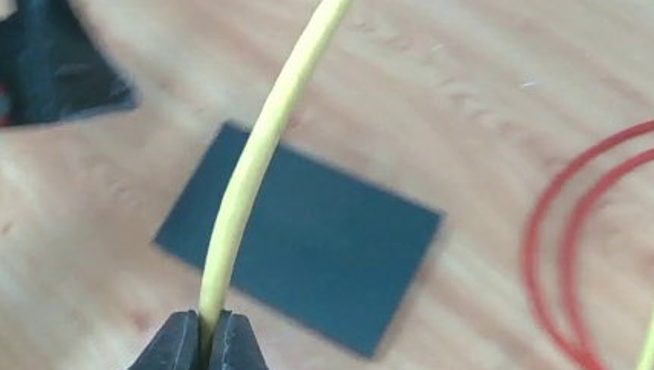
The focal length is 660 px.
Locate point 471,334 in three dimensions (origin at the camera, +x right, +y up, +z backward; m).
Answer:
(0.086, -0.091, -0.408)

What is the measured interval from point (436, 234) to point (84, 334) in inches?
9.60

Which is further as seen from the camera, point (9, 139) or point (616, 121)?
point (9, 139)

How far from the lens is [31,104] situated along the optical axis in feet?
0.955

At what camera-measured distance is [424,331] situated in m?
0.411

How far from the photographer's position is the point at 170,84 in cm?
49.3

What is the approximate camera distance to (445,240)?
431 millimetres

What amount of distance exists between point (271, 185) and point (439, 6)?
18.3 centimetres

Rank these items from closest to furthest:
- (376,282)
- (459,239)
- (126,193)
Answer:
(376,282)
(459,239)
(126,193)

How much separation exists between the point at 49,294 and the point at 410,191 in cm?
25.9

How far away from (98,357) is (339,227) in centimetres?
18.4

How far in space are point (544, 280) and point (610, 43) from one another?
169 millimetres

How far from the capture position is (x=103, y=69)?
1.100 ft

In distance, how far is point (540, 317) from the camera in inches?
16.05

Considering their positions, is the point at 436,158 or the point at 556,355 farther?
the point at 436,158

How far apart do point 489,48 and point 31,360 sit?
0.382m

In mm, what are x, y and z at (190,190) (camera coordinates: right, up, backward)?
(-91, -3, -431)

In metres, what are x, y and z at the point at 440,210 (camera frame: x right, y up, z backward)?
(0.072, -0.017, -0.439)

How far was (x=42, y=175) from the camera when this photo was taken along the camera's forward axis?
0.474m

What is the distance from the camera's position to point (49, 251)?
449 mm

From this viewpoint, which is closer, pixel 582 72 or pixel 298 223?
pixel 298 223

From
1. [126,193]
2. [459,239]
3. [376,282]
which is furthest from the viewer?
[126,193]

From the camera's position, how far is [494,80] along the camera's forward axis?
0.472 meters
